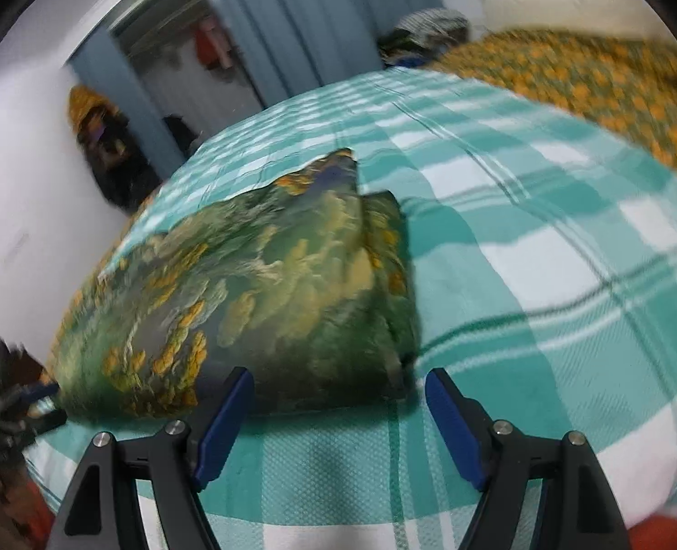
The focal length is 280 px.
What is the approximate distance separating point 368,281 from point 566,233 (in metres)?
0.17

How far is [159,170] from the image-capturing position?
7.078 feet

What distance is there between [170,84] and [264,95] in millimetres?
2179

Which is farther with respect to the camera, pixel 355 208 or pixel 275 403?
pixel 355 208

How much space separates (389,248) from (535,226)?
12.8 cm

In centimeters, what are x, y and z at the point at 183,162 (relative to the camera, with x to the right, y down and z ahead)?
(-153.7, -115.0, 233.9)

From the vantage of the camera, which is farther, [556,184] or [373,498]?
[556,184]

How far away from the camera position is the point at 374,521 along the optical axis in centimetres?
9.6

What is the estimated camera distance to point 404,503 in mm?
99

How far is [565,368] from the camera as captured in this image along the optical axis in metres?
0.10

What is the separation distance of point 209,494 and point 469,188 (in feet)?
1.14

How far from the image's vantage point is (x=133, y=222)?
82.0cm

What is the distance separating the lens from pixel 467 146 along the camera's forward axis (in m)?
0.34

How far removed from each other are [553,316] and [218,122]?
168.03 inches

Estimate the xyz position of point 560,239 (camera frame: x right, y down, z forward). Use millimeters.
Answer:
(170, -30, 163)

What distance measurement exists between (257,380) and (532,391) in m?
0.14

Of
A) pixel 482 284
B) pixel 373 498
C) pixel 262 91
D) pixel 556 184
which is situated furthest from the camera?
pixel 262 91

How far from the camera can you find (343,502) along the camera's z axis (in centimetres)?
10.9

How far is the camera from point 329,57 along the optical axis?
1.71 metres

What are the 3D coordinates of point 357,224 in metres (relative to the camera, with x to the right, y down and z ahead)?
(0.012, -0.032, 0.176)

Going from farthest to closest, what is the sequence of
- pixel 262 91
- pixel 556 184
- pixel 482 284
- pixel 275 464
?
pixel 262 91 > pixel 556 184 > pixel 482 284 > pixel 275 464

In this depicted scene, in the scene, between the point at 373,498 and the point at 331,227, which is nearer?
the point at 373,498

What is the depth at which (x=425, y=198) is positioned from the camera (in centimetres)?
27.4
